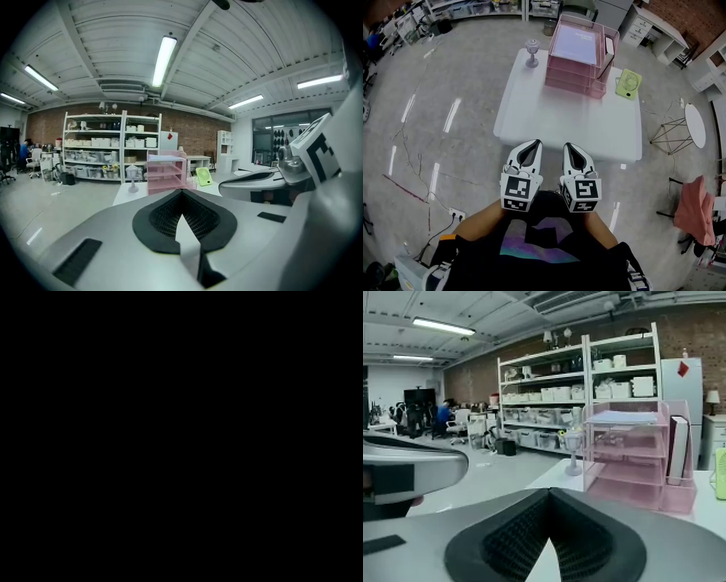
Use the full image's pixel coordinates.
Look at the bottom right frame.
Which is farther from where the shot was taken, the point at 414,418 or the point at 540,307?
the point at 414,418

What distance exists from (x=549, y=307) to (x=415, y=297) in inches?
90.60

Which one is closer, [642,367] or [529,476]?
[642,367]

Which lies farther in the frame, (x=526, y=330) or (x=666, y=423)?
(x=526, y=330)

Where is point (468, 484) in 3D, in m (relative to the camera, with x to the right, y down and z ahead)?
(-1.091, 0.709, 2.289)

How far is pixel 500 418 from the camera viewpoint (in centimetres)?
377.1

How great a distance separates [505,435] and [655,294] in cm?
397.0

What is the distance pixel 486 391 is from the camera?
470.7 cm

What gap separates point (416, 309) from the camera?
2067mm

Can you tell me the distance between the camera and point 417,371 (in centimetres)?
490.2

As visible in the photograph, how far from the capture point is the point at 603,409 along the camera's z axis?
620 millimetres

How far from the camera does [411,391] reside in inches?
191.66

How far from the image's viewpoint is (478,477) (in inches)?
97.31

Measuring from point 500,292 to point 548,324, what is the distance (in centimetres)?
145.7

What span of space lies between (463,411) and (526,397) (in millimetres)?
2465

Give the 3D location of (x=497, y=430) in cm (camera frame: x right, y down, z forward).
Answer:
(-107.9, -12.5, 377.6)

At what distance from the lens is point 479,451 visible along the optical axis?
11.875 ft
